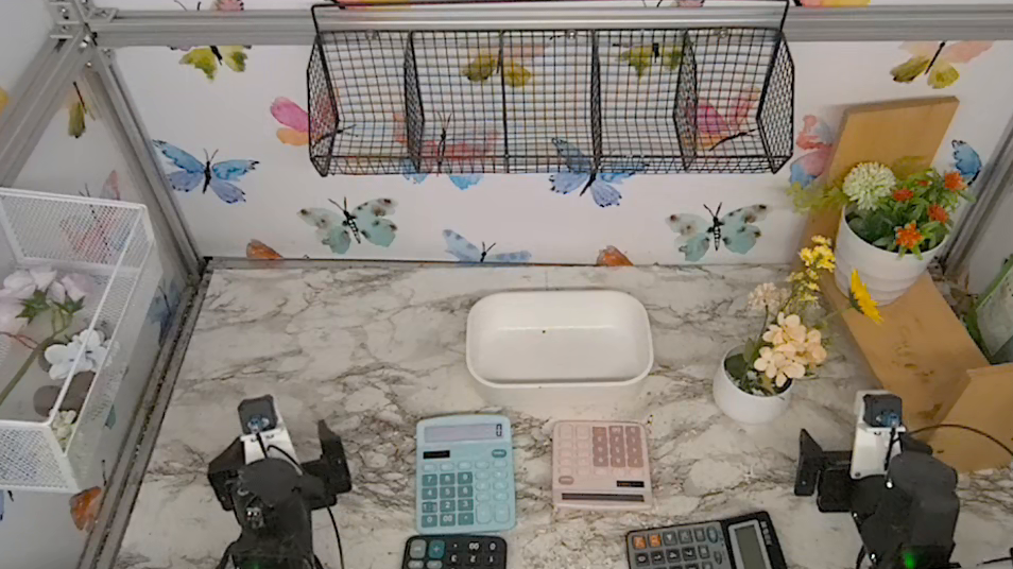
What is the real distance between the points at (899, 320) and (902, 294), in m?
0.034
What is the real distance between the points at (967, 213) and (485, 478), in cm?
81.5
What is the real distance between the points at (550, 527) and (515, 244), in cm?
47.1
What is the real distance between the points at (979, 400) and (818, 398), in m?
0.239
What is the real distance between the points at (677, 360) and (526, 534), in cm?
34.0
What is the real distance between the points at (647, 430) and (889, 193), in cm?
42.5
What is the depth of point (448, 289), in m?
1.211
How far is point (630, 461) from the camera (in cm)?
99.3
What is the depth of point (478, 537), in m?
0.934
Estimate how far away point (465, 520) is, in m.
0.952
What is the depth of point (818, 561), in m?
0.934
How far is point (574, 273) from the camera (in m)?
1.226
